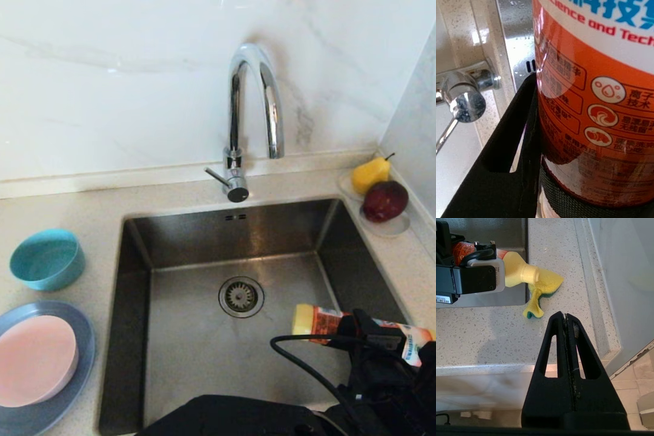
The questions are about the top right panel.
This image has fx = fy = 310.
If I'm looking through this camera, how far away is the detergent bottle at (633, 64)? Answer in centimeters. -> 5.0 cm.
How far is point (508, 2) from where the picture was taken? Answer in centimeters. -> 40.1 cm.
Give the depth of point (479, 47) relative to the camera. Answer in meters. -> 0.507 m.
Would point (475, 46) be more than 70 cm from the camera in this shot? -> No.
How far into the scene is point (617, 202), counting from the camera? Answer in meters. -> 0.082 m.
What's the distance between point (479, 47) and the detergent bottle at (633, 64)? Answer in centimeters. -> 48.0 cm.
